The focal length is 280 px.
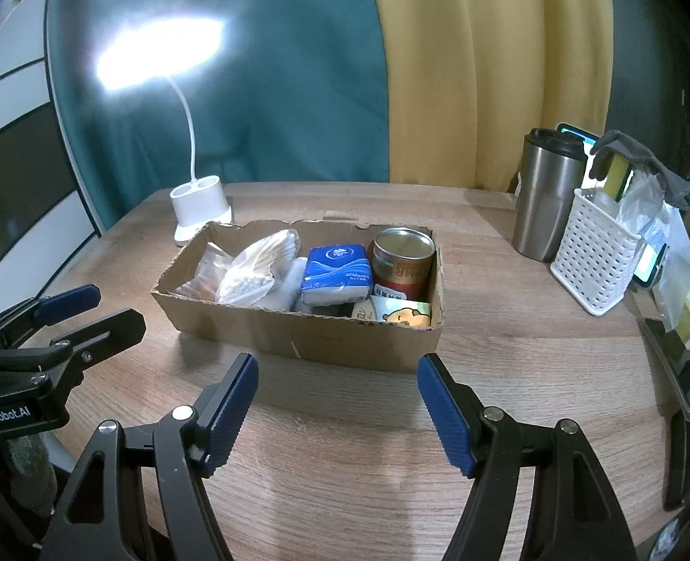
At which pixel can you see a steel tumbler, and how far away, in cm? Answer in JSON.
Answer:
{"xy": [547, 202], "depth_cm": 26.0}

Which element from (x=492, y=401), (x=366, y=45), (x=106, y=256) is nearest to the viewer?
(x=492, y=401)

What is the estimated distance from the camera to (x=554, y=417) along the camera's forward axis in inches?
6.57

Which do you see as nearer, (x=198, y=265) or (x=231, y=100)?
(x=198, y=265)

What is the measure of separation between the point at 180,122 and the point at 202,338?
0.495 metres

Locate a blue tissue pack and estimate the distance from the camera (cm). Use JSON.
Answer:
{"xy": [337, 269], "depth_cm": 23.4}

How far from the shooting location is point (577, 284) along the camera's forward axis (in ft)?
0.815

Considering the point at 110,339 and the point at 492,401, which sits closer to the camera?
the point at 110,339

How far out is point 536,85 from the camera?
12.94 inches

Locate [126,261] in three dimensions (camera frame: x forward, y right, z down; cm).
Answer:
(37.9, -37.9, -3.3)

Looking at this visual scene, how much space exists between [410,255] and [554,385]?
0.183m

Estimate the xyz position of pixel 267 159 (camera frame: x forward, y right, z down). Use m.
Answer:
(0.518, -0.156, -0.246)

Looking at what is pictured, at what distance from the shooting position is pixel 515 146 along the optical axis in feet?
1.377

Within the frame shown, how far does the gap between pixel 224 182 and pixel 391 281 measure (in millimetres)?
516

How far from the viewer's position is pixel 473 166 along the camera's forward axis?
0.445m

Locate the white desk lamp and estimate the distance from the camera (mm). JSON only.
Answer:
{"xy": [200, 207], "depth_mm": 403}

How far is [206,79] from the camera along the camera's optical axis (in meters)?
0.390

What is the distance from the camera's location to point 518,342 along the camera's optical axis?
0.230 m

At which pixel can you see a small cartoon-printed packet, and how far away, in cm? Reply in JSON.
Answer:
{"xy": [406, 314], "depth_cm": 21.9}

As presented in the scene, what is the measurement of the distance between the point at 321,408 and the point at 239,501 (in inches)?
3.99

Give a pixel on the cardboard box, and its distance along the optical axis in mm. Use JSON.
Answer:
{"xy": [296, 330], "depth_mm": 202}

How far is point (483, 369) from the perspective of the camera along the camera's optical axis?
0.706ft

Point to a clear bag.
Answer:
(207, 275)
